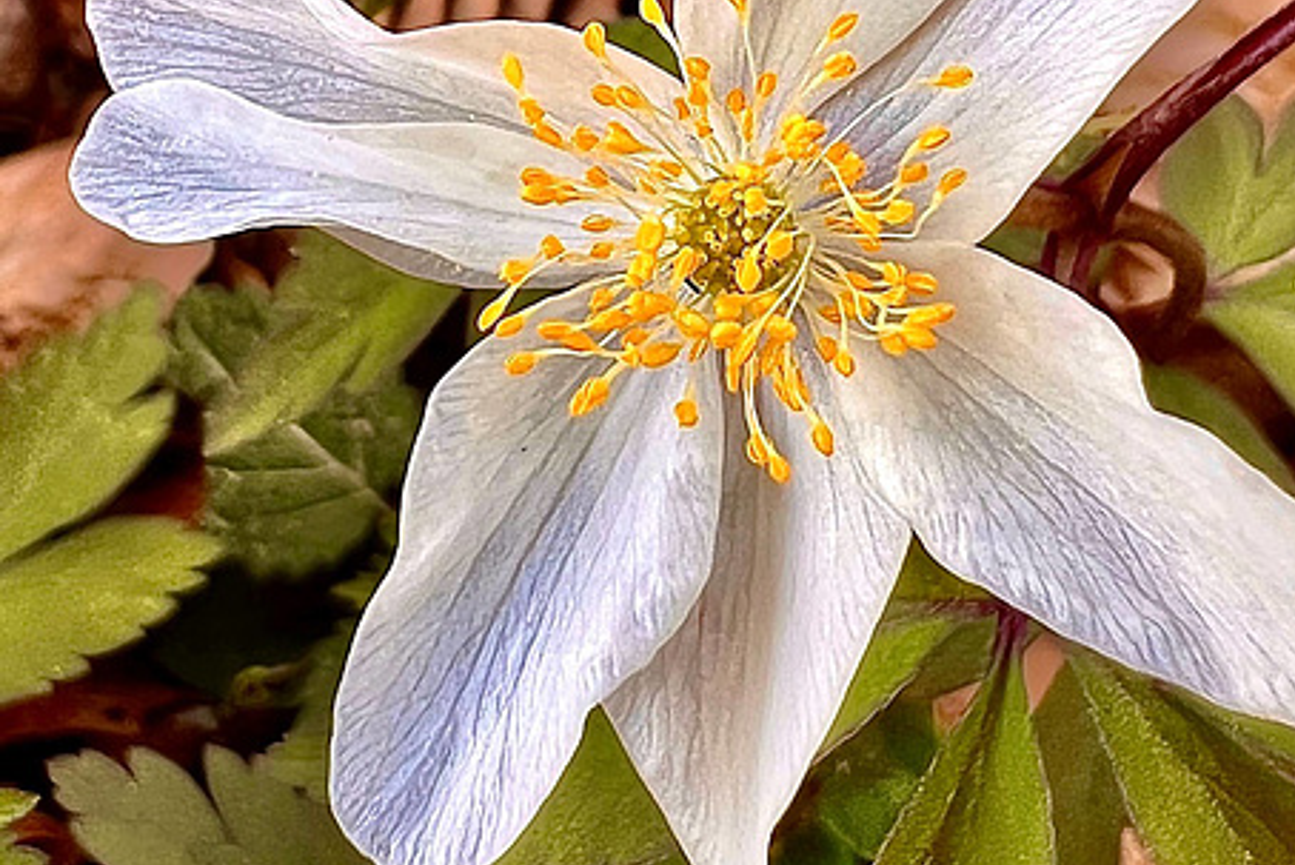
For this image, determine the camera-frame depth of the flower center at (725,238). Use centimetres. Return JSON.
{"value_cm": 7.5}
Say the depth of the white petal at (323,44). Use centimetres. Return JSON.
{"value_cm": 7.6}
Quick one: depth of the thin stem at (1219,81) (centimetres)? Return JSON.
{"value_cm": 7.8}
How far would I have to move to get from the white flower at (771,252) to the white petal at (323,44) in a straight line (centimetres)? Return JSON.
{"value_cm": 1.3}
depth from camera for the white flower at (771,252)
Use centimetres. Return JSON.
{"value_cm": 7.3}
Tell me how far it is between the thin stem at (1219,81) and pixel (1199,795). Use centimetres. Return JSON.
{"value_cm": 2.0}
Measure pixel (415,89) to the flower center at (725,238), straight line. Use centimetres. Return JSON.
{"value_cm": 0.9}
